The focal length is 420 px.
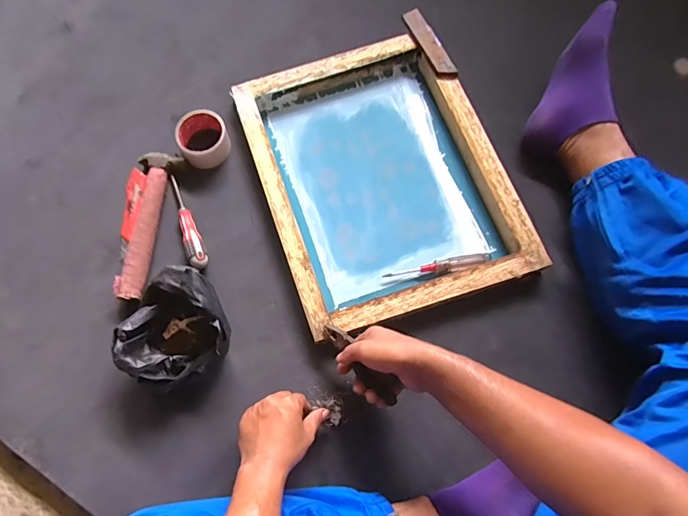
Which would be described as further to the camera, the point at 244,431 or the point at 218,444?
the point at 218,444

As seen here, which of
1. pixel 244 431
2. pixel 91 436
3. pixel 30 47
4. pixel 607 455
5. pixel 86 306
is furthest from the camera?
pixel 30 47

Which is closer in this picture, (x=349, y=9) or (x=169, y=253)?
(x=169, y=253)

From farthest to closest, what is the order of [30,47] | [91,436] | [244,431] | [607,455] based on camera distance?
[30,47] → [91,436] → [244,431] → [607,455]

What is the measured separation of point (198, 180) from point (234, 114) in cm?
13.4

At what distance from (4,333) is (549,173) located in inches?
36.65

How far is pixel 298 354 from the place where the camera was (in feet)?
2.07

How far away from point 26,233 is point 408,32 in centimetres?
74.5

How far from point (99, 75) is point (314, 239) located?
518 millimetres

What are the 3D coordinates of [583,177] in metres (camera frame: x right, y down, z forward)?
(0.357, -0.118, 0.695)

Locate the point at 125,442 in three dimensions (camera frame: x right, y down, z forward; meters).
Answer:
(-0.327, 0.277, 0.579)

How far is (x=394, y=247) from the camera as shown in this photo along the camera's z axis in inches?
27.24

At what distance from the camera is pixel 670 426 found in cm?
47.0

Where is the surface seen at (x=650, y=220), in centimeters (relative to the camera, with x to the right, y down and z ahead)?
(38.4, -4.4, 58.7)

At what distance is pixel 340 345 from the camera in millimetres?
590

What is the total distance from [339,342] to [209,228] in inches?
11.64

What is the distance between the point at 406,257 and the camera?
68.7 centimetres

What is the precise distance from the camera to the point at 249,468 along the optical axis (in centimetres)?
47.5

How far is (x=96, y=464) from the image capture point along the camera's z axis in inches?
22.15

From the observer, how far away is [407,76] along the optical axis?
0.81 meters

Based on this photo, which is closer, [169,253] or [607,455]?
[607,455]

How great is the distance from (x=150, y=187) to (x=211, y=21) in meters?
0.38

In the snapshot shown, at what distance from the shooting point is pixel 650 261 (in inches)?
22.61
